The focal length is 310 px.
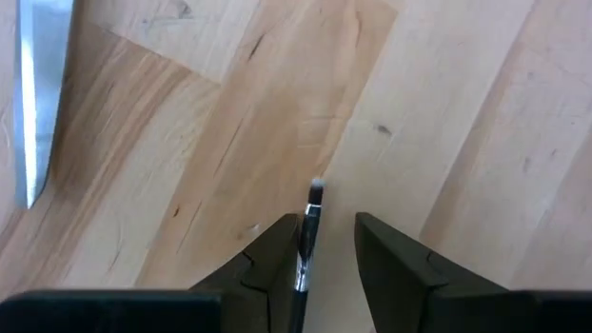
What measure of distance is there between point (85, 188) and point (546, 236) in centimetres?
15.5

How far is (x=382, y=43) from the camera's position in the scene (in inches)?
3.62

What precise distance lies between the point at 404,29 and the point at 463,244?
7.4 centimetres

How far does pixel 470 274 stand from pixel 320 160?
5.0 cm

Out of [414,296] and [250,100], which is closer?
[414,296]

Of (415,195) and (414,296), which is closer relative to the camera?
(414,296)

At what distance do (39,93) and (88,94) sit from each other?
0.011 m

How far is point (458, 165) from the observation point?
0.331 feet

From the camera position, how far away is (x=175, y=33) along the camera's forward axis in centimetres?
8.6

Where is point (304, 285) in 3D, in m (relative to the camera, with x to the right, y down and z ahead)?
(0.003, 0.039, 0.101)

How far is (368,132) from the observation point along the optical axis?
0.096 metres

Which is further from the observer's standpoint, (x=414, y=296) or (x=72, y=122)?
(x=72, y=122)

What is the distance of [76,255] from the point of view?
93 millimetres

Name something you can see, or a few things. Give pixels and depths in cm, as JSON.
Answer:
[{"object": "brush", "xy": [306, 238], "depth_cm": 9.8}, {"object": "scissor blade", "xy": [40, 87], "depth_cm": 8.2}]

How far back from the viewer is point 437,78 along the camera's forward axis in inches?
3.76

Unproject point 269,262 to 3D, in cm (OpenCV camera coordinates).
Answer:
(-0.6, 2.1, 6.9)

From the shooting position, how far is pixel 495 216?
0.106 metres

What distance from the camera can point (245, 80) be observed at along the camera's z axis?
0.295 ft
